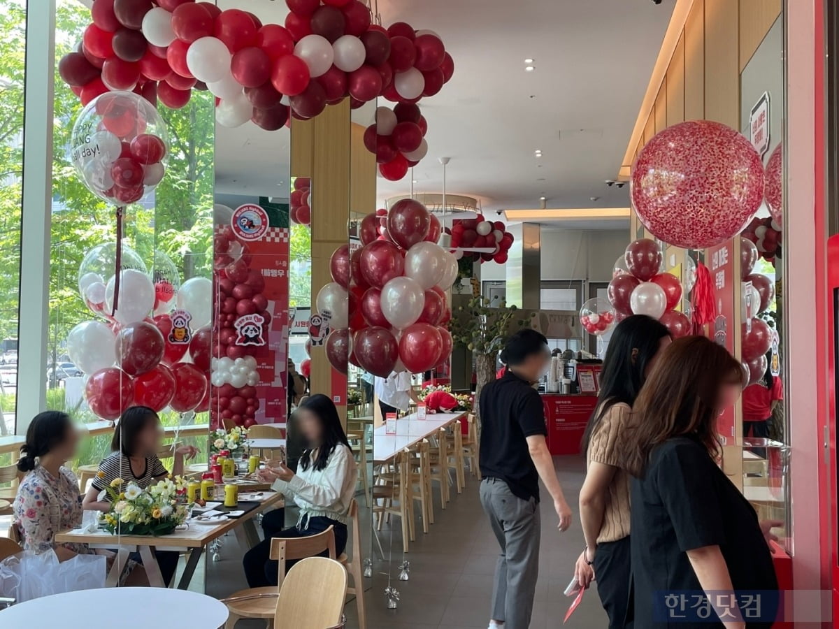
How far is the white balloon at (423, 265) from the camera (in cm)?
478.1
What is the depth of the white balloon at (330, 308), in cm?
503.9
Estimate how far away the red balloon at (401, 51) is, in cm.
449.2
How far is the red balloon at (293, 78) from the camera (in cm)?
396.7
